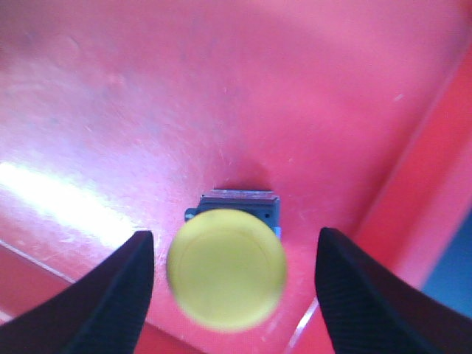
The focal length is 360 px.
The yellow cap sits 0.8cm from the gripper's fingertips.
